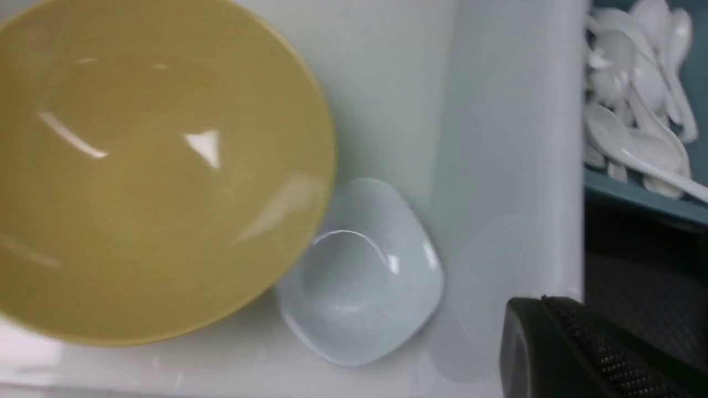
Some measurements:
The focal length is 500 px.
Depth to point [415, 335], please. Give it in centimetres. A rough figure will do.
Approximately 39 cm.
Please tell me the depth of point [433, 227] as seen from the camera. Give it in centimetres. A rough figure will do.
Approximately 43 cm.
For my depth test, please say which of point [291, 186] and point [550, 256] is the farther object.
Point [291, 186].
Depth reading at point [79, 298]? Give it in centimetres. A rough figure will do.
Approximately 28 cm.
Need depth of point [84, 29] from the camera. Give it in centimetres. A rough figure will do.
Approximately 31 cm.
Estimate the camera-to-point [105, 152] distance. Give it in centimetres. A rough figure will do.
Approximately 35 cm.
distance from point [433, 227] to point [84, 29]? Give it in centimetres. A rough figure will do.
Approximately 29 cm.
